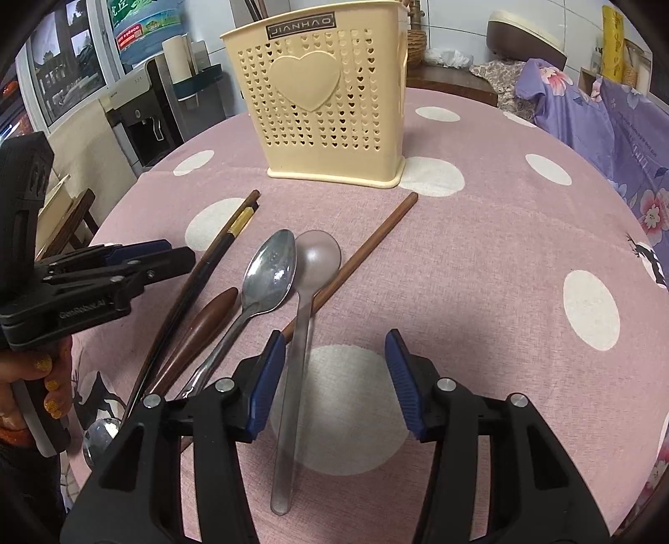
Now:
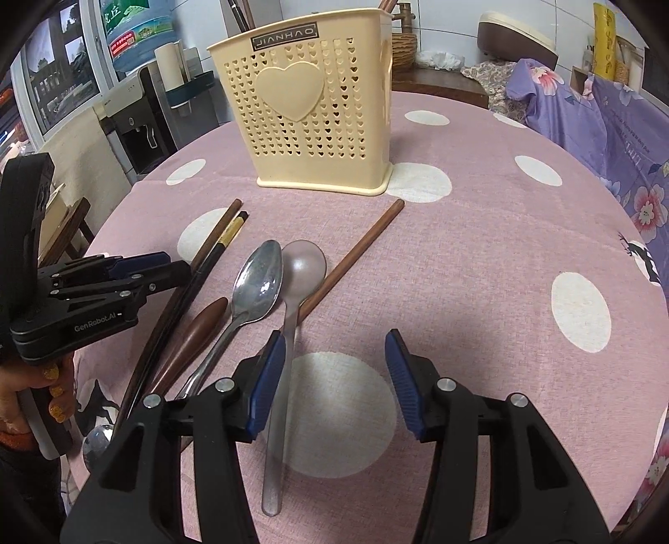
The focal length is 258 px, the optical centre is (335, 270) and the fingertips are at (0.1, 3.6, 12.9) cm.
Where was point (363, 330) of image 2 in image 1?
[379, 323]
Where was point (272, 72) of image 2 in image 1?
[287, 61]
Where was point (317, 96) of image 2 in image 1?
[333, 86]
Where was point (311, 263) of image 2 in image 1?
[325, 254]
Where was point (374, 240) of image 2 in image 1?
[388, 233]
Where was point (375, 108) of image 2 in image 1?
[391, 100]
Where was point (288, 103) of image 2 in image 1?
[303, 93]
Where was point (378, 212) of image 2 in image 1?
[392, 205]
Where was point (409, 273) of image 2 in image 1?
[424, 266]
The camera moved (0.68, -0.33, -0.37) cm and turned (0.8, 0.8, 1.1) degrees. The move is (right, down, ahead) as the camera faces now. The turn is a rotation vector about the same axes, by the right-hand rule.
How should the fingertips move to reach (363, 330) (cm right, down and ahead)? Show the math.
In image 1: (379, 323)
Lens distortion: small
Corrected for the turn = (379, 323) rotated by (-0.8, -0.8, -1.1) degrees = (376, 326)
Disparity in x = 376 - 363 = 13 px
Pixels from centre = 376 - 335 = 41 px
Depth = (focal length × move right - pixels from centre × move ahead) / disparity = (258 × 0.68 - 41 × (-0.37)) / 13 = (175.44 - (-15.17)) / 13 = 190.61 / 13 = 14.7 cm
Right of the camera ≈ 1.7 cm
Down from the camera ≈ 3.5 cm
From the fingertips = (right, down, depth) - fingertips = (1.7, 3.5, 14.7) - (0.1, 3.6, 12.9) = (1.6, -0.1, 1.8) cm
Between the fingers? no
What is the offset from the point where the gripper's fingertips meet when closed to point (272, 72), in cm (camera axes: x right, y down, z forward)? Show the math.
In image 1: (287, 61)
Lens distortion: too large to triangulate
Depth ≈ 14.4 cm
Right of the camera ≈ -4.6 cm
Down from the camera ≈ -14.6 cm
From the fingertips = (right, down, depth) - fingertips = (-4.6, -14.6, 14.4) - (0.1, 3.6, 12.9) = (-4.7, -18.2, 1.5) cm
Between the fingers? no
